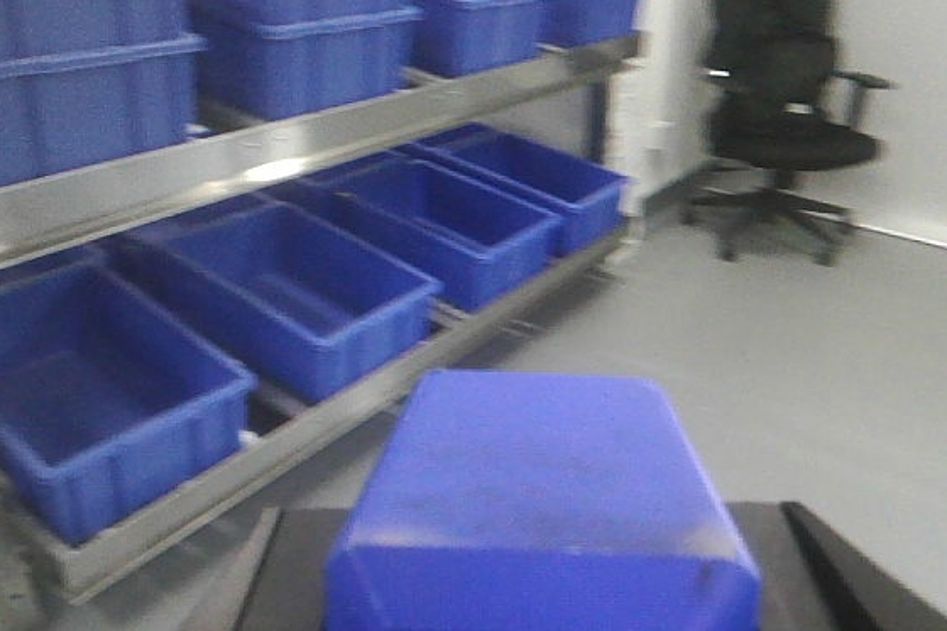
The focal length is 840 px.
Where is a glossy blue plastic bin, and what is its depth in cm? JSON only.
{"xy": [541, 574], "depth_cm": 7.5}
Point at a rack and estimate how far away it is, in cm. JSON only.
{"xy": [43, 217], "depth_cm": 89.0}
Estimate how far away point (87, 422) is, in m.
1.354
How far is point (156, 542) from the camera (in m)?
1.193
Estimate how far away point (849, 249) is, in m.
2.820
